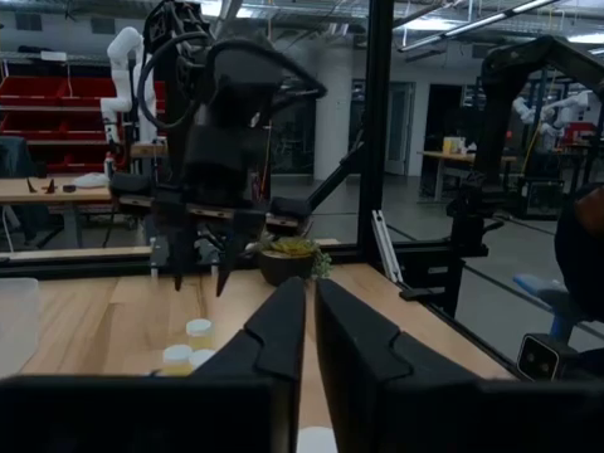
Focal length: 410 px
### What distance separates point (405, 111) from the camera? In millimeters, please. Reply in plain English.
5352 mm from the camera.

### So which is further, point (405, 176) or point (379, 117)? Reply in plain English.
Probably point (405, 176).

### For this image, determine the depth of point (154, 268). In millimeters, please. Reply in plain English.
Maybe 718 mm.

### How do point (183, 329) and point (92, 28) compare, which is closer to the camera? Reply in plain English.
It's point (183, 329).

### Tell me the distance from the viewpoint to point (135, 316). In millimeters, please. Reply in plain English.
Looks like 566 mm.

